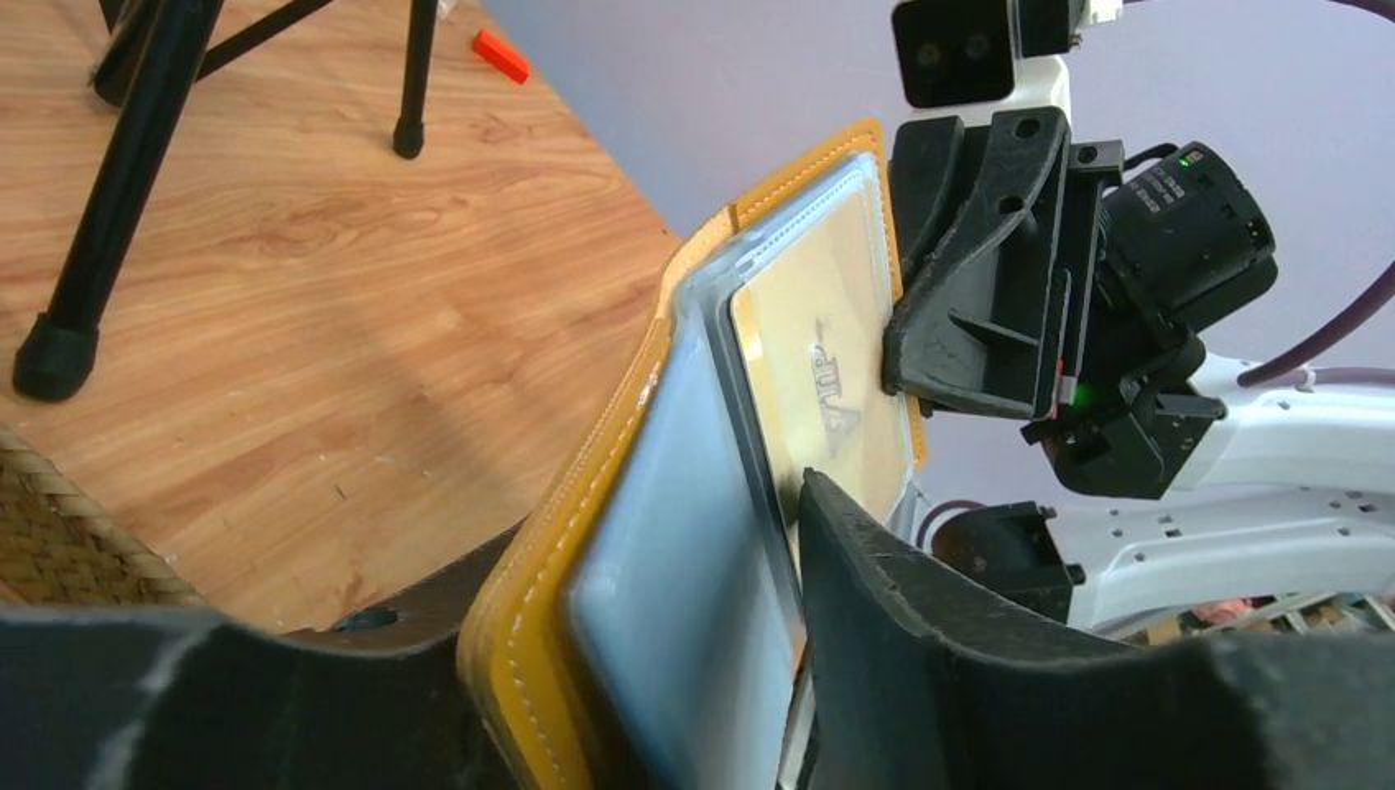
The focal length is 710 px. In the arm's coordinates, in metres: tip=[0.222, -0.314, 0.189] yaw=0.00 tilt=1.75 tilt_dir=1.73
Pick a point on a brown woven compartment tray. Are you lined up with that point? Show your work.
Brown woven compartment tray: pixel (74, 560)
Going straight down, the gripper lands at: (703, 484)
Gap right in the picture ~ -0.097 m
Gap up in the picture ~ 0.011 m, after correcting for the viewing angle (in raw pixels, the point is below the landing spot)
Picture right, in the arm's axes = (cos(yaw), sin(yaw)) = (cos(0.00), sin(0.00)) = (1.000, 0.000)
Picture up, in the arm's axes = (-sin(yaw), cos(yaw)) = (0.000, 1.000)
Move = gap right * picture right + gap up * picture up = -0.097 * (1.000, 0.000) + 0.011 * (0.000, 1.000) = (-0.097, 0.011) m
Target = tip + move = (0.222, -0.314) + (-0.097, 0.011) = (0.125, -0.303) m
Length of the move = sqrt((-0.097)**2 + 0.011**2) = 0.098 m
Lined up (within 0.02 m)? 0.098 >= 0.02, so no
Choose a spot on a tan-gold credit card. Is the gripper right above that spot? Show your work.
Tan-gold credit card: pixel (811, 305)
Going straight down, the gripper lands at: (703, 484)
Gap right in the picture ~ -0.006 m, after correcting for the viewing angle (in raw pixels, the point is right of the landing spot)
Gap up in the picture ~ 0.017 m
Picture right, in the arm's axes = (cos(yaw), sin(yaw)) = (cos(0.00), sin(0.00)) = (1.000, 0.000)
Picture up, in the arm's axes = (-sin(yaw), cos(yaw)) = (0.000, 1.000)
Move = gap right * picture right + gap up * picture up = -0.006 * (1.000, 0.000) + 0.017 * (0.000, 1.000) = (-0.006, 0.017) m
Target = tip + move = (0.222, -0.314) + (-0.006, 0.017) = (0.216, -0.297) m
Length of the move = sqrt((-0.006)**2 + 0.017**2) = 0.018 m
Lined up (within 0.02 m)? 0.018 < 0.02, so yes
